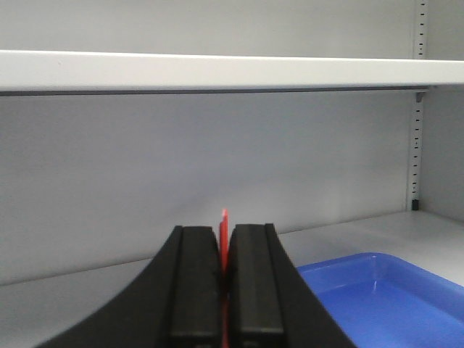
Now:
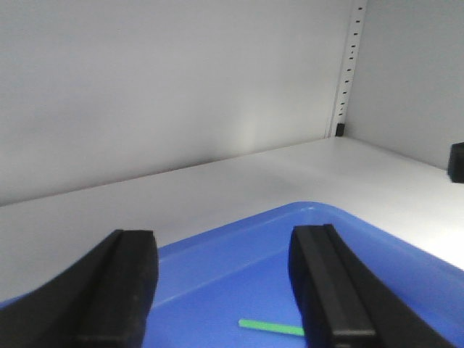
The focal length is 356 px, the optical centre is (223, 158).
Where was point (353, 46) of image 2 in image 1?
[416, 139]
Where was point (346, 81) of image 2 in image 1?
[415, 165]
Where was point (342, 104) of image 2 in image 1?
[414, 184]
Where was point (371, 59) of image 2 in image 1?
[433, 148]
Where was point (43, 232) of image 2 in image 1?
hidden
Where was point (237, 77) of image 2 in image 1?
[322, 168]
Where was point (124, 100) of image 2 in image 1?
[247, 187]
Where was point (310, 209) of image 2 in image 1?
[374, 257]
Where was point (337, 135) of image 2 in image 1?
[413, 209]
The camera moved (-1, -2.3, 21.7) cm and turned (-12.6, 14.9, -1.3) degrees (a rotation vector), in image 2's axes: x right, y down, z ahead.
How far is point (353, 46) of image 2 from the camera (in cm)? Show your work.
Same point in image 1: (416, 139)
Lens distortion: small
With the camera's turn undone = (416, 139) rotated by (12.6, -14.9, 1.3) degrees = (314, 67)
Shift in x = 314 − 353 = -39 px
Pixels from centre = 314 − 223 = 91 px
Depth = (focal length × move right − pixels from centre × move ahead) / shift = (356 × (-1) − 91 × 21.7) / (-39) = (-356 − 1974.7) / (-39) = -2330.7 / (-39) = 59.8 cm
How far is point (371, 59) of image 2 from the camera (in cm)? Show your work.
Same point in image 1: (433, 148)
Lens distortion: small
With the camera's turn undone = (433, 148) rotated by (12.6, -14.9, 1.3) degrees = (327, 76)
Shift in x = 327 − 371 = -44 px
Pixels from centre = 327 − 223 = 104 px
Depth = (focal length × move right − pixels from centre × move ahead) / shift = (356 × (-1) − 104 × 21.7) / (-44) = (-356 − 2256.8) / (-44) = -2612.8 / (-44) = 59.4 cm
